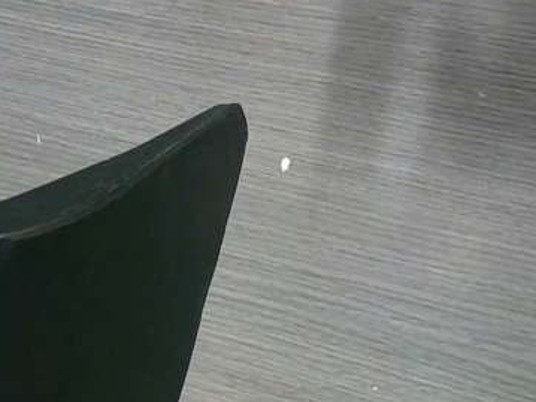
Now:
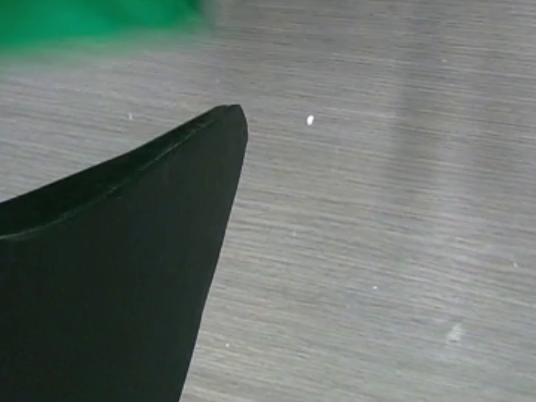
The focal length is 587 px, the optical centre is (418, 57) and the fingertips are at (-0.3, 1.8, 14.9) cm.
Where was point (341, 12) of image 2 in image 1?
[329, 12]
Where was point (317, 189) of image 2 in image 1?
[296, 256]
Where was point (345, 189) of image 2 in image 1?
[334, 260]
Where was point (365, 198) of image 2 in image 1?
[361, 274]
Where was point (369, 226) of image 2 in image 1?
[367, 311]
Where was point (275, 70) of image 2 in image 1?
[234, 91]
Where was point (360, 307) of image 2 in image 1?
out of view
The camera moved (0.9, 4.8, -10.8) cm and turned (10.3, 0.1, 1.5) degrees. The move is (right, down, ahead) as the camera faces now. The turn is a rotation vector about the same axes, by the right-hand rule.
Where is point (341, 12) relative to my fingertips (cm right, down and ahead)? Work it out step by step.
In image 1: (329, 12)
Lens distortion: small
Corrected for the turn = (329, 12) rotated by (-10.3, -0.1, -1.5) degrees = (328, 120)
Shift in y = 120 − 12 = 108 px
Pixels from centre = 120 − 57 = 63 px
Depth = (focal length × move down − pixels from centre × move ahead) ÷ shift = (587 × 4.8 − 63 × (-10.8)) ÷ 108 = (2817.6 − (-680.4)) ÷ 108 = 3498 ÷ 108 = 32.4 cm
Right of the camera = (x − centre x) × depth ÷ focal length = (341 − 418) × 32.4 ÷ 587 = -4.3 cm
Down from the camera = (y − centre y) × depth ÷ focal length = (12 − 57) × 32.4 ÷ 587 = -2.5 cm
From the fingertips = (right, down, depth) − fingertips = (-4.3, -2.5, 32.4) − (-0.3, 1.8, 14.9) = (-4.0, -4.3, 17.5) cm
Between the fingers? no
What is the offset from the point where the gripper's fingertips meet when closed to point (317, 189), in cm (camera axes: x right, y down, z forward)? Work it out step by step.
In image 1: (296, 256)
Lens distortion: small
Corrected for the turn = (296, 256) rotated by (-10.3, -0.1, -1.5) degrees = (292, 386)
Shift in y = 386 − 189 = 197 px
Pixels from centre = 386 − 57 = 329 px
Depth = (focal length × move down − pixels from centre × move ahead) ÷ shift = (587 × 4.8 − 329 × (-10.8)) ÷ 197 = (2817.6 − (-3553.2)) ÷ 197 = 6370.8 ÷ 197 = 32.3 cm
Right of the camera = (x − centre x) × depth ÷ focal length = (317 − 418) × 32.3 ÷ 587 = -5.6 cm
Down from the camera = (y − centre y) × depth ÷ focal length = (189 − 57) × 32.3 ÷ 587 = 7.3 cm
From the fingertips = (right, down, depth) − fingertips = (-5.6, 7.3, 32.3) − (-0.3, 1.8, 14.9) = (-5.3, 5.5, 17.4) cm
Between the fingers? no
